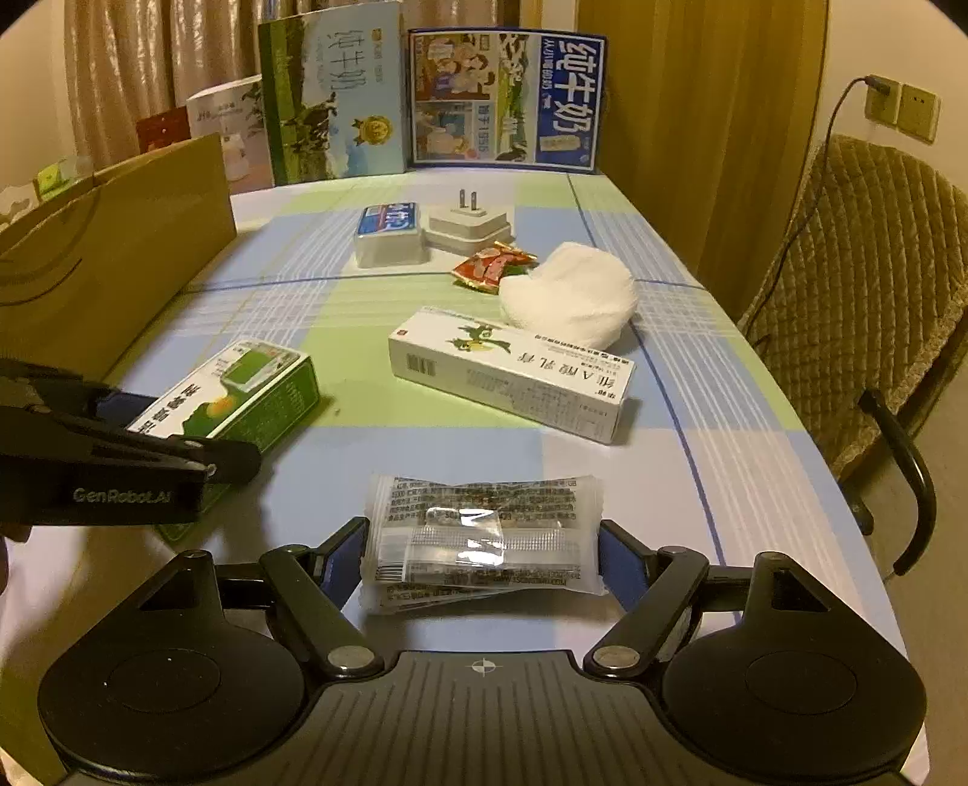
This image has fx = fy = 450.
How far off is the red snack packet seen at 493,266 from whoever took this picture? [m] Tell me briefly. Answer: Close to 0.331 meters.
The crumpled white tissue seen at 569,290 and the padded chair seen at 859,290: which is further from the camera? Tell me briefly. Answer: The padded chair is further away.
Give an estimate of the distance between the red snack packet seen at 493,266 and the crumpled white tissue seen at 569,290. [m] Tell me briefly. Answer: Around 0.083 meters.
how far the long white medicine box seen at 515,375 from the padded chair seen at 859,290
[m] Tell me briefly. Answer: It's about 0.668 meters.
How much is the width of the long white medicine box seen at 515,375? [m] Tell me briefly. Answer: It measures about 0.044 meters.
Straight-line distance, the blue label seen at 391,224 to the white plug adapter seen at 469,227? [m] Tell me briefly. Answer: 0.066 meters or so.
